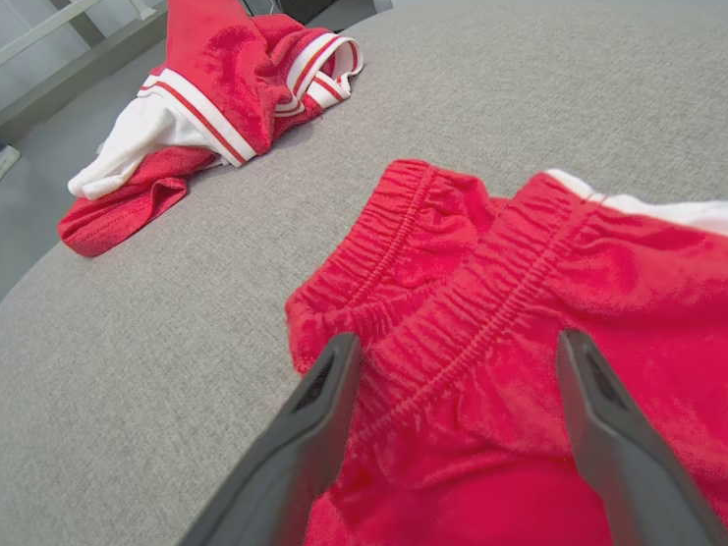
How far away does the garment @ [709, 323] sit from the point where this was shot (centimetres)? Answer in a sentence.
The depth is 11.2 centimeters.
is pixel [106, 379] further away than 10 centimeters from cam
yes
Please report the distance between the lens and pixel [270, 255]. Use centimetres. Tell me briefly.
Depth: 24.5 centimeters.
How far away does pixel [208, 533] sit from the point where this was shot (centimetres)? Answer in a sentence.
That's 6.5 centimeters.
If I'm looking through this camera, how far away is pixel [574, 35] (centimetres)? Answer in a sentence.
It's roughly 27.5 centimeters from the lens.
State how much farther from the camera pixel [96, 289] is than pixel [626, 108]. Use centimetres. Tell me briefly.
11.2 centimeters farther.
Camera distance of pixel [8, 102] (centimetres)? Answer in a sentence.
It's roughly 214.2 centimeters from the lens.
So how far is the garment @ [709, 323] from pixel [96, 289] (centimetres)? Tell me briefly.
Approximately 31.7 centimeters.
